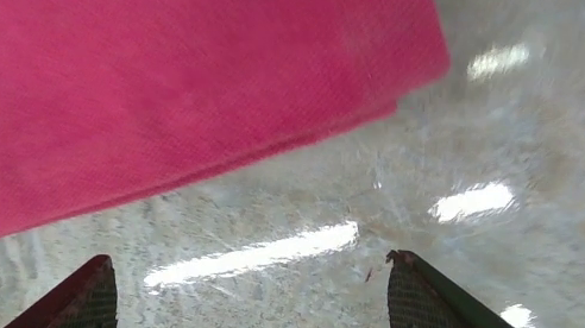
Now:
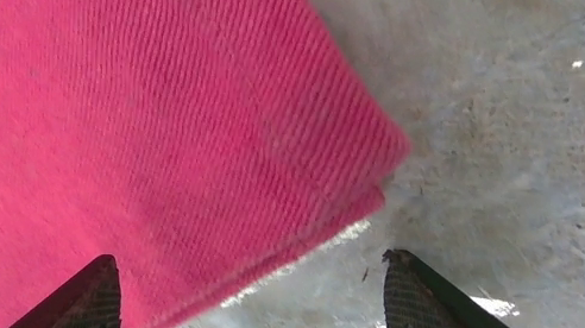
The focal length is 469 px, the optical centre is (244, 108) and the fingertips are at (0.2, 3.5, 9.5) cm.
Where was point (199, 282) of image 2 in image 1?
[225, 150]
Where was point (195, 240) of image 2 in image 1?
[233, 114]
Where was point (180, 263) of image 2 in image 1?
[210, 132]
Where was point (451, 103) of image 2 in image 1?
[470, 44]
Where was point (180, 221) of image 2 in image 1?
[223, 95]
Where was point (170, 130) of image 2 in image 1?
[240, 13]
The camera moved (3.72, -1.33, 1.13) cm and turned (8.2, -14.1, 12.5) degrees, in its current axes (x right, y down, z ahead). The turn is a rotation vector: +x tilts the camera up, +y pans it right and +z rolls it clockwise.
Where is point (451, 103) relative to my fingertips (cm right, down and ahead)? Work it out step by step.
Match in image 1: (470, 44)
Lens distortion: small
Without the rotation = (470, 44) rotated by (-8.2, 14.1, -12.5) degrees = (612, 38)
Shift in x = 612 - 451 = 161 px
Pixels from centre = 612 - 244 = 368 px
Depth = (focal length * move right - pixels from centre * move ahead) / shift = (469 * 3.72 - 368 * 1.13) / 161 = (1744.68 - 415.84) / 161 = 1328.84 / 161 = 8.3 cm
Right of the camera = (x - centre x) * depth / focal length = (451 - 244) * 8.3 / 469 = 3.7 cm
Down from the camera = (y - centre y) * depth / focal length = (103 - 108) * 8.3 / 469 = -0.1 cm
From the fingertips = (right, down, depth) - fingertips = (3.7, -0.1, 8.3) - (0.2, 3.5, 9.5) = (3.5, -3.6, -1.2) cm
Between the fingers? no
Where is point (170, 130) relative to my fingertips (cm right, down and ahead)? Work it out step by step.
Match in image 1: (240, 13)
Lens distortion: small
Without the rotation = (240, 13) rotated by (-8.2, 14.1, -12.5) degrees = (342, 70)
Shift in x = 342 - 170 = 172 px
Pixels from centre = 342 - 244 = 98 px
Depth = (focal length * move right - pixels from centre * move ahead) / shift = (469 * 3.72 - 98 * 1.13) / 172 = (1744.68 - 110.74) / 172 = 1633.94 / 172 = 9.5 cm
Right of the camera = (x - centre x) * depth / focal length = (170 - 244) * 9.5 / 469 = -1.5 cm
Down from the camera = (y - centre y) * depth / focal length = (130 - 108) * 9.5 / 469 = 0.4 cm
From the fingertips = (right, down, depth) - fingertips = (-1.5, 0.4, 9.5) - (0.2, 3.5, 9.5) = (-1.7, -3.1, 0.0) cm
Between the fingers? no
